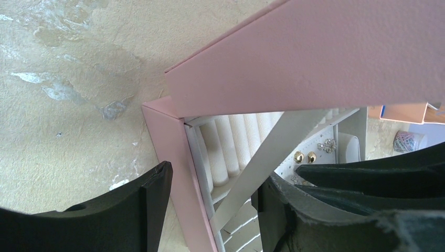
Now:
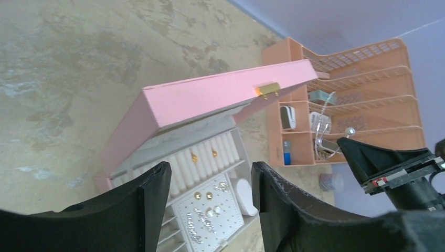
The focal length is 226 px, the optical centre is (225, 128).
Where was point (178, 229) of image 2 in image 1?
hidden
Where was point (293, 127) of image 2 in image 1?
hidden
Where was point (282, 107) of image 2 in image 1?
hidden
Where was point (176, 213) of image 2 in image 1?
hidden
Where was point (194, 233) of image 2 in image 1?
hidden
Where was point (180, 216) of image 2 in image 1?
hidden
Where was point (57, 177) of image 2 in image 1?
[86, 99]
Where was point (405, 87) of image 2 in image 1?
out of view
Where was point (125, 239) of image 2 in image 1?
on the gripper
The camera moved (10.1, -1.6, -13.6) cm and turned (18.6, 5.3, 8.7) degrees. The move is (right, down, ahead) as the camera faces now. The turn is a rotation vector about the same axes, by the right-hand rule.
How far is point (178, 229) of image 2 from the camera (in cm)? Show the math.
In image 1: hidden, so can't triangulate
Estimated depth: about 30.9 cm
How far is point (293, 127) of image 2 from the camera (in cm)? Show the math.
In image 1: hidden, so can't triangulate
Estimated depth: about 58.5 cm
